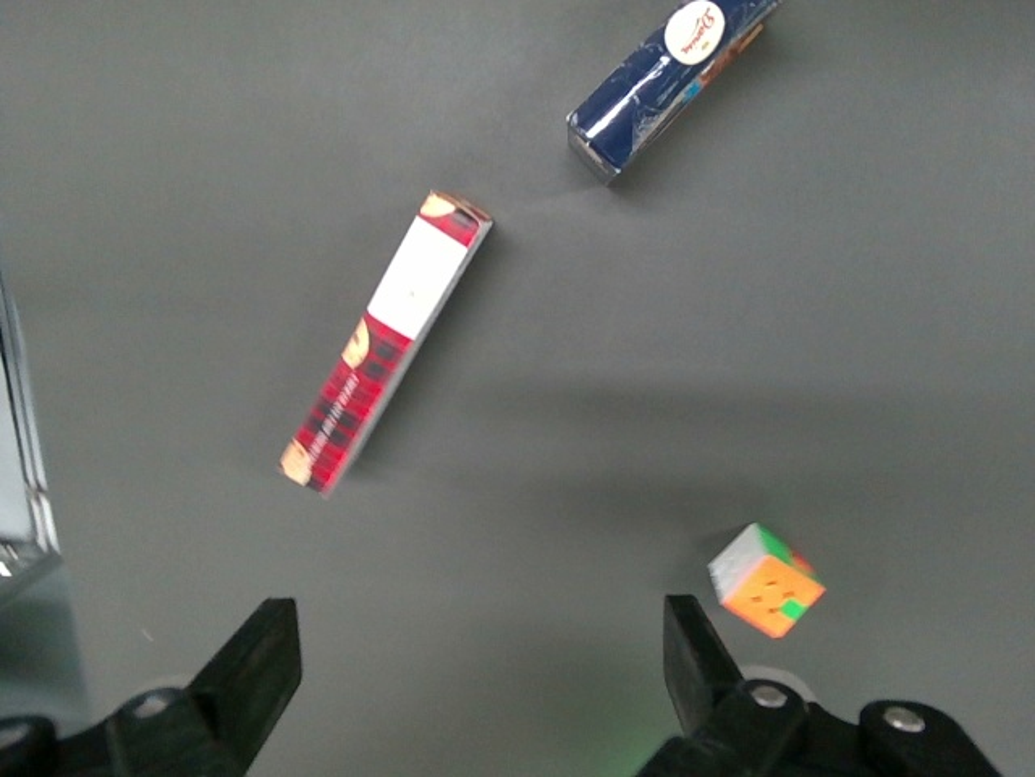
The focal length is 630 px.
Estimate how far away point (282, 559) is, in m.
0.589
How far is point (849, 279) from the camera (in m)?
0.481
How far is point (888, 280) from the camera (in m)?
0.479
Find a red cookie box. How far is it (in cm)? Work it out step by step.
Pixel: (385, 342)
Opposite edges: (300, 485), (464, 201)
Size in the image = √((464 − 300)² + (485 − 201)²) = 328 px
True size ≈ 24.6 cm
Depth = focal length × true size ÷ size in the image = 630 × 24.6 ÷ 328 = 47.2 cm
